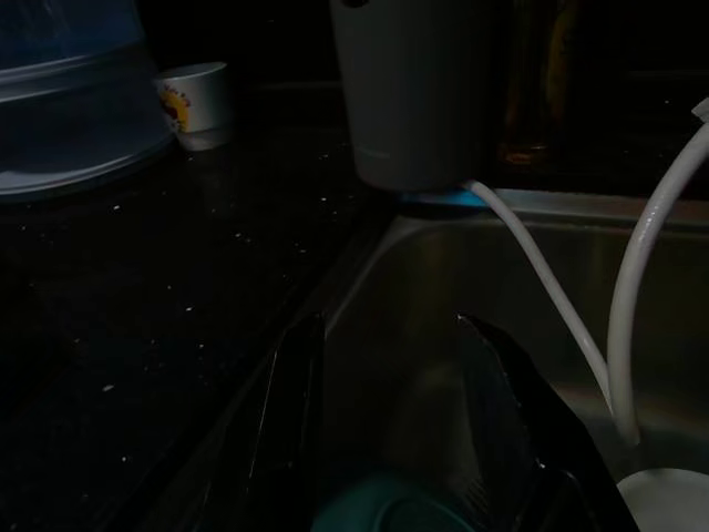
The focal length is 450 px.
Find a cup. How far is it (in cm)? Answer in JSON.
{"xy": [196, 102], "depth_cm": 48.8}
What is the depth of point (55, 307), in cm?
28.6
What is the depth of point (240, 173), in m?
0.45
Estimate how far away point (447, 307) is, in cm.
40.1
